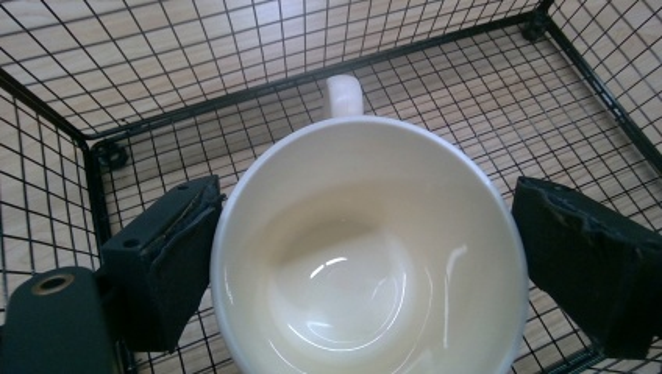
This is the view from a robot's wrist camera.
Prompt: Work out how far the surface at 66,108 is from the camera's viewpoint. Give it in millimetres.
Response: 207 millimetres

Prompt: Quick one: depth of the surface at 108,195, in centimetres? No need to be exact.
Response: 19 centimetres

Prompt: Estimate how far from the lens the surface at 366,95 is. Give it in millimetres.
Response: 222 millimetres

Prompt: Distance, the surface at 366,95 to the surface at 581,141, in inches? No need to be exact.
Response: 6 inches

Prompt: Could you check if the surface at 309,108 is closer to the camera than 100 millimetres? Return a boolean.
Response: false

